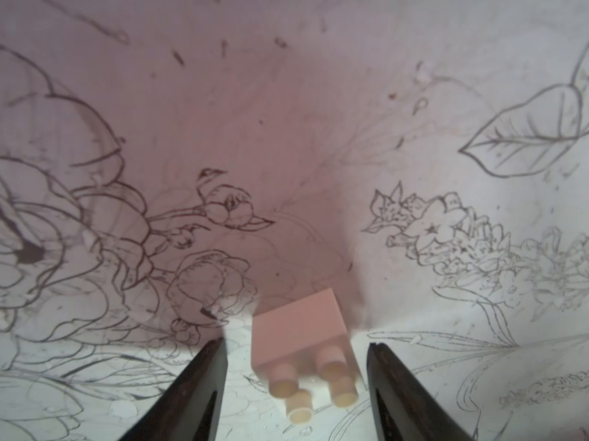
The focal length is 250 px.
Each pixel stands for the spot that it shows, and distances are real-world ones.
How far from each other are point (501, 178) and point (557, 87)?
27 mm

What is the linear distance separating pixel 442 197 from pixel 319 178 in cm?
4.3

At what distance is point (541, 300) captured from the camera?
4.37 inches

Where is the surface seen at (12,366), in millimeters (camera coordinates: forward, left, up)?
(92, 101, -49)

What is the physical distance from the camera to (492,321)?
0.113m

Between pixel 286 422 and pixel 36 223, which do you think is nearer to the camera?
pixel 36 223

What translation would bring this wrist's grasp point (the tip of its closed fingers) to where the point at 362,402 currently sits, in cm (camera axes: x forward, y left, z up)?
(3.2, -3.3, -3.9)

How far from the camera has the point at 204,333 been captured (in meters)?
0.096

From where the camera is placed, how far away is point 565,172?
0.084 meters

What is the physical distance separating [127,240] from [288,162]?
54 millimetres

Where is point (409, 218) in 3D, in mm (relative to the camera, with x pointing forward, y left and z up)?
(84, -39, 1)

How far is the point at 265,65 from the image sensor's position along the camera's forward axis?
0.061 meters

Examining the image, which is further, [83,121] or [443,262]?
[443,262]

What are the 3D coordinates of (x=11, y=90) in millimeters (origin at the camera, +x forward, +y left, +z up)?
(58, 65, 28)

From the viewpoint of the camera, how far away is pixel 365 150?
0.073m

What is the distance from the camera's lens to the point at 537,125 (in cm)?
7.5

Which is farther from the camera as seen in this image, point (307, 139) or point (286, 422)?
point (286, 422)

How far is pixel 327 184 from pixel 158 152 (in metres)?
0.048

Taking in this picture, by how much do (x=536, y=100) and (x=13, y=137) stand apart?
142 millimetres

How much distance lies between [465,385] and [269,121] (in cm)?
16.2

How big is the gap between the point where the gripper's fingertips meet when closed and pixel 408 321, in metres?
0.049

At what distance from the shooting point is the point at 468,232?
90 millimetres

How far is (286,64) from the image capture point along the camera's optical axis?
0.201 feet

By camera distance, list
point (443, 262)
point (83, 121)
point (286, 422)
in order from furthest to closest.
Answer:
point (286, 422), point (443, 262), point (83, 121)

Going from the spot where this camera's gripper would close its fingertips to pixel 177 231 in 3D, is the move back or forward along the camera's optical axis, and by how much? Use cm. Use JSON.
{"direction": "back", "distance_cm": 1.9}

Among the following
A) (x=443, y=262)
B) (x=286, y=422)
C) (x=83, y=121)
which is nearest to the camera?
(x=83, y=121)

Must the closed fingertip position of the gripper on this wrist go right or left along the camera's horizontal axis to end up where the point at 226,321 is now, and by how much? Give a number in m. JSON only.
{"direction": "left", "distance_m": 0.027}
